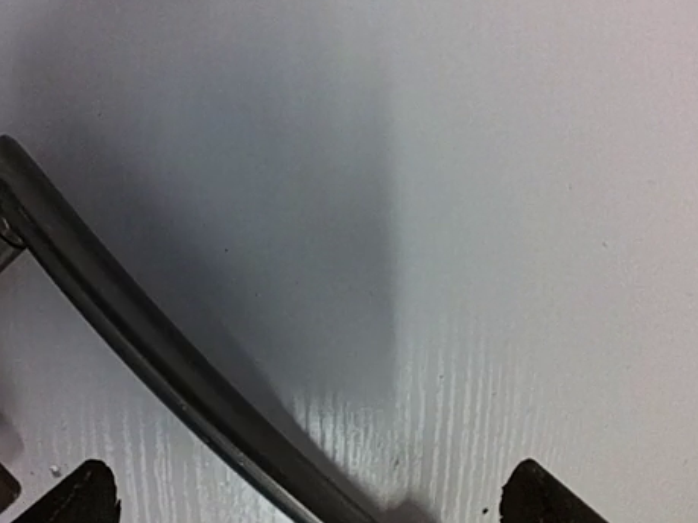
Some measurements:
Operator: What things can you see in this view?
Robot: I can see a dark curved metal bar, a pale surface with shadows on it, and two black gripper tips at the bottom edge.
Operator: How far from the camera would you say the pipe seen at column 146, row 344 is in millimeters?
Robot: I'd say 120 millimeters.
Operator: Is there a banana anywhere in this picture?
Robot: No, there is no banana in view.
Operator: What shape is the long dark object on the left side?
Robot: It is a long, slender bar with a gentle curve.
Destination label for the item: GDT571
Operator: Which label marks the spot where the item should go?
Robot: GDT571
